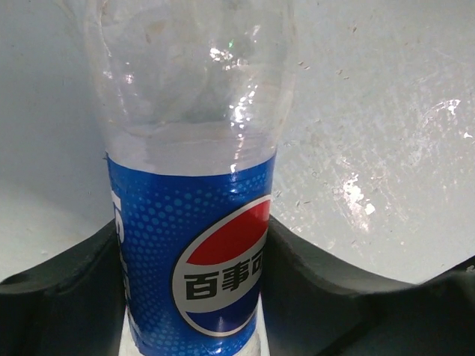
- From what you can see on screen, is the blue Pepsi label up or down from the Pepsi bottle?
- down
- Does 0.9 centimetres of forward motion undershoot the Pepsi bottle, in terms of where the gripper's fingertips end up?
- yes
